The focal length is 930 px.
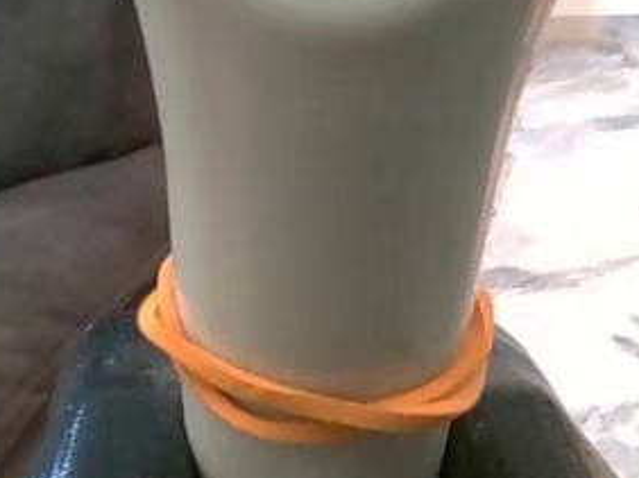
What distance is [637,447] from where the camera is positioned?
121.3 cm

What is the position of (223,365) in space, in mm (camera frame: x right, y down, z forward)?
(-6, 8, 60)

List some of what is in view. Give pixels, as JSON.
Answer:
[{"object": "orange rubber band", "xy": [341, 413]}]

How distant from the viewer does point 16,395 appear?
0.560 meters

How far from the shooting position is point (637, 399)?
130.1 cm

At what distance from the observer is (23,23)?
81.1cm

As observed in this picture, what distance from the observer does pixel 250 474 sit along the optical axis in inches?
2.51

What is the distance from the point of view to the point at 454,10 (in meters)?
0.077

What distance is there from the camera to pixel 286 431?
61 mm

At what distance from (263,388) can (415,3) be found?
0.035 m

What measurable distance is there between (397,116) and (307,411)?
0.096ft

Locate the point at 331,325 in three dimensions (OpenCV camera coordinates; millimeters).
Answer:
(1, 5, 58)

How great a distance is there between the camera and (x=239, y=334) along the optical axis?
59 mm

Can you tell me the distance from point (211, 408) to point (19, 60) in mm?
811
